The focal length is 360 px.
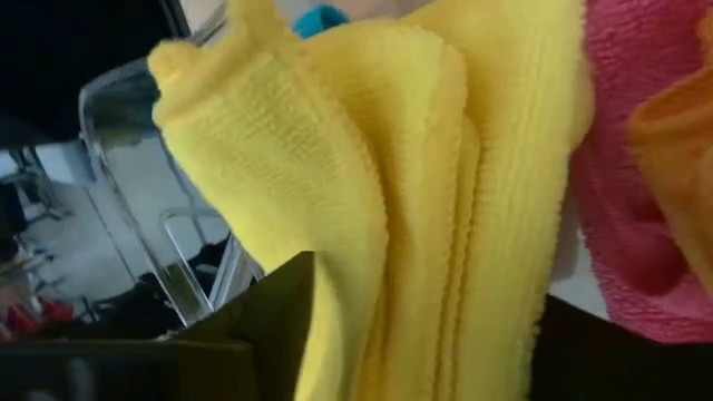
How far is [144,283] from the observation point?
46.9 centimetres

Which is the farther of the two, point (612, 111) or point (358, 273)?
point (612, 111)

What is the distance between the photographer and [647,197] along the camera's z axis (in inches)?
4.67

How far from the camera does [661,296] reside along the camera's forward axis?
0.13 metres

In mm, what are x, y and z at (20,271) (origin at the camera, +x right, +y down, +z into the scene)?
(-3205, 662, 3436)

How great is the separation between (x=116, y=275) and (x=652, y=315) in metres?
3.79

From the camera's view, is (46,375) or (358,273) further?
(358,273)

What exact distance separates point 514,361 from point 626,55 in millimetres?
96

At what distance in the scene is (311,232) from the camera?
10.3 centimetres

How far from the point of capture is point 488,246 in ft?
0.27

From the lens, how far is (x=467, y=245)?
0.08 m

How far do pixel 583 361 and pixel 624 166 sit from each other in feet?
0.29

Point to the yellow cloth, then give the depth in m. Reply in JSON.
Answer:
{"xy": [423, 201], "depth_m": 0.083}

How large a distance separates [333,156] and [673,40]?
0.10 m

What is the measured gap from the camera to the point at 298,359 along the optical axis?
9.3 centimetres

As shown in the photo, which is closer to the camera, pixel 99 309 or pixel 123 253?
pixel 99 309

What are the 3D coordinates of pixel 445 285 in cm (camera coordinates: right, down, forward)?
(2.1, 1.9, 8.4)

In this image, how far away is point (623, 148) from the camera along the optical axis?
11.7 cm
